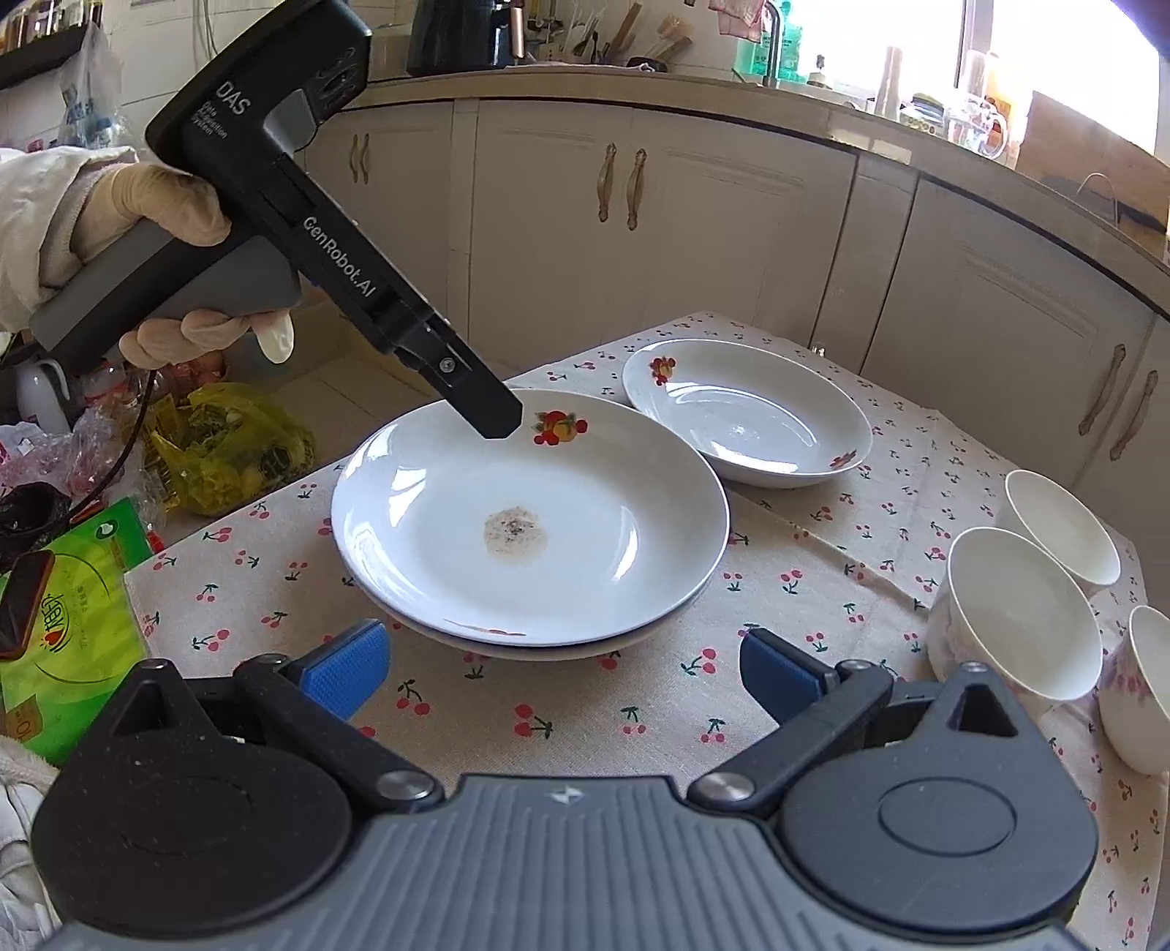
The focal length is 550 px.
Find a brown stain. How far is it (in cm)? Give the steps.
Location: (525, 513)
Edges: (487, 550), (540, 524)
Apparent span = sqrt((540 - 487)^2 + (550 - 524)^2) = 59 px
Physical span: about 2.9 cm
Depth = focal length * physical span / apparent span = 550 * 2.9 / 59 = 27.0 cm
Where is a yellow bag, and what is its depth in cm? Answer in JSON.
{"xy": [221, 447], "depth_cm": 97.7}
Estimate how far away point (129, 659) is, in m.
0.39
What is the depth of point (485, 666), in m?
0.21
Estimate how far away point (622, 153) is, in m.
0.76
